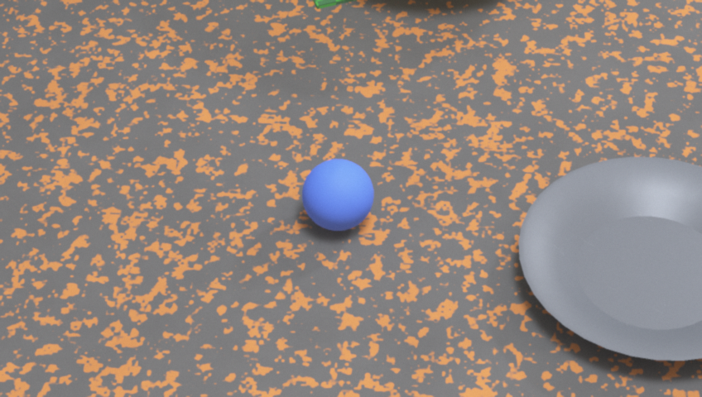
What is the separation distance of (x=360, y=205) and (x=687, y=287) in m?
0.18

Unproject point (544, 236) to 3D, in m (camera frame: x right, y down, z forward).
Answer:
(0.105, 0.021, 0.860)

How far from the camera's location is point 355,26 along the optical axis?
1.01m

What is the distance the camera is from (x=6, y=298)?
2.800ft

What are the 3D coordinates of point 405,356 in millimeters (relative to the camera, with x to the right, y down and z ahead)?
(28, 82, 822)

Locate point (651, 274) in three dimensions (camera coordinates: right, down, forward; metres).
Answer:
(0.162, 0.041, 0.854)

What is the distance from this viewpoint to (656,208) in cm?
88.4

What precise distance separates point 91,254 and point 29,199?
5.9cm

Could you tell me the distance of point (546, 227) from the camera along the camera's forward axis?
86.5 centimetres

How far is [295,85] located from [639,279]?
0.820 ft

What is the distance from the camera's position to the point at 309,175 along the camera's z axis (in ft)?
2.85

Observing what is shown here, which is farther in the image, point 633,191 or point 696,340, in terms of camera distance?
point 633,191

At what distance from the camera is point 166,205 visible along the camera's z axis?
0.90 m

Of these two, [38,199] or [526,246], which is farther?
[38,199]

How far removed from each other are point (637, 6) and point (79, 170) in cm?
37.1

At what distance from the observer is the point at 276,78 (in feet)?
3.19

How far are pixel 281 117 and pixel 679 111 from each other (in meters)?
0.24

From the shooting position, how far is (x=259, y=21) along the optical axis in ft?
3.32

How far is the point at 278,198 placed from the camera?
2.961ft

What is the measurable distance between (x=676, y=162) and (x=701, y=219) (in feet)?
0.12
